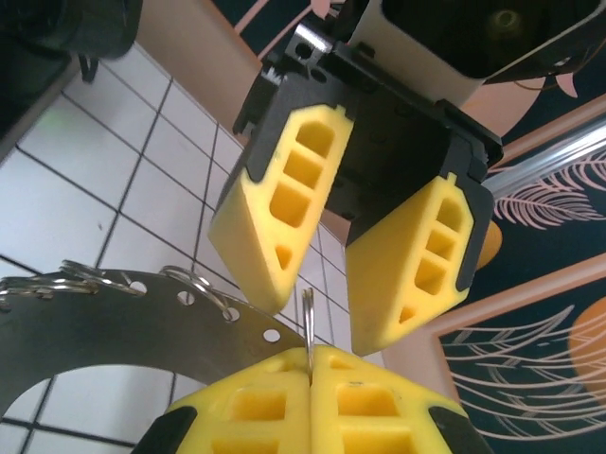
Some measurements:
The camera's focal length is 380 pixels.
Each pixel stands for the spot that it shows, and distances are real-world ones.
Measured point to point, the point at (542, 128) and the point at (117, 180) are 805 millimeters apart.
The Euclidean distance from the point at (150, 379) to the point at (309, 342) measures 285 millimeters.
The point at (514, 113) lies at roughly 747 millimeters from the camera.
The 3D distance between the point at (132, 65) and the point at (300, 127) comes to 500 millimeters.
